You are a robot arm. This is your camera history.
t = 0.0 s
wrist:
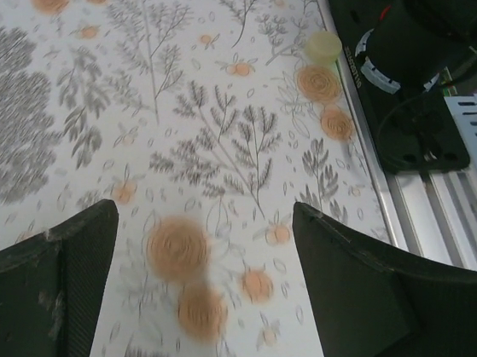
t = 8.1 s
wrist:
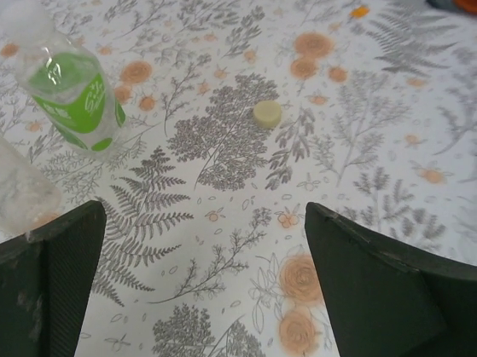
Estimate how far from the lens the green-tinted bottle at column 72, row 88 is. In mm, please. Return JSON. {"estimate_mm": 268}
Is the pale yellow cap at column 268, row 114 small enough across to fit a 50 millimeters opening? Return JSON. {"estimate": true}
